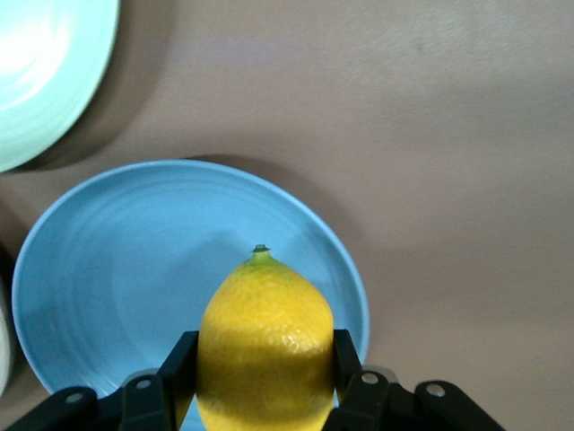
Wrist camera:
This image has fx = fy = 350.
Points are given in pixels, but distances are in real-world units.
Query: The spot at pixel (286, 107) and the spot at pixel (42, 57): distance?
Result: 121 mm
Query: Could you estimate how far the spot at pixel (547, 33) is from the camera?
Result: 168 mm
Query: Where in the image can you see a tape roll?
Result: No tape roll in view, so I can't say.
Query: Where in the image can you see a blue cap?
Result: I don't see any blue cap in this image.
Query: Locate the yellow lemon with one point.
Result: (265, 341)
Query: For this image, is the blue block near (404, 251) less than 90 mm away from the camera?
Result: I can't see the blue block here.
